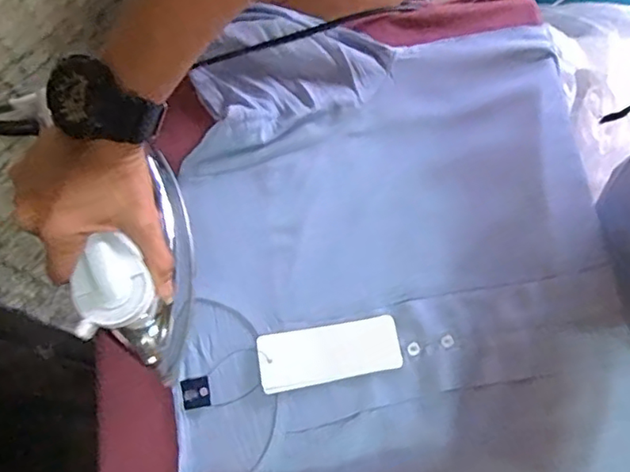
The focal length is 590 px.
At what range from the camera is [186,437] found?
0.485 m

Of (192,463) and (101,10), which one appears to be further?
(101,10)

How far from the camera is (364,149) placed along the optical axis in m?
0.565

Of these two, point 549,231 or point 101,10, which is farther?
point 101,10

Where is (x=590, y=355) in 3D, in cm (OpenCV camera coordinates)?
(23.1, 10.1, 50.3)

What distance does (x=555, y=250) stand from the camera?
531 millimetres

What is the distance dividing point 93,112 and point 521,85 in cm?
41.1

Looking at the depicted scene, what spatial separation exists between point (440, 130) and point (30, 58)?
0.456 meters

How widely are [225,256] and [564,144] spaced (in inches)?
13.15

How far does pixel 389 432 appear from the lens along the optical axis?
484 mm

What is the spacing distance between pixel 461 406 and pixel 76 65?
15.29 inches

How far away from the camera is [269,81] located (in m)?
0.574

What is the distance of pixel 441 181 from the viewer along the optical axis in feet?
1.819

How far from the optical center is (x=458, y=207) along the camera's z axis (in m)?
0.548

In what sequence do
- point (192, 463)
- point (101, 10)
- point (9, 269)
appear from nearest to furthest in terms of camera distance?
point (192, 463) → point (101, 10) → point (9, 269)

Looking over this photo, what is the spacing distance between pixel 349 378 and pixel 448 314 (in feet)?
0.335

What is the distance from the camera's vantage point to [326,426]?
487 millimetres

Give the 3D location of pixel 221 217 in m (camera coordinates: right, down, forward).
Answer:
(-0.088, -0.017, 0.545)

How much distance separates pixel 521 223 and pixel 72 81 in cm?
39.3

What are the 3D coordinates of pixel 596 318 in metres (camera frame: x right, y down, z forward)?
(0.239, 0.071, 0.511)

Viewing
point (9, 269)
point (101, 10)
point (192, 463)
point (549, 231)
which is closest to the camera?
point (192, 463)

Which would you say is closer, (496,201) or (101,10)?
(496,201)

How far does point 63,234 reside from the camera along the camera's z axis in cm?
36.1
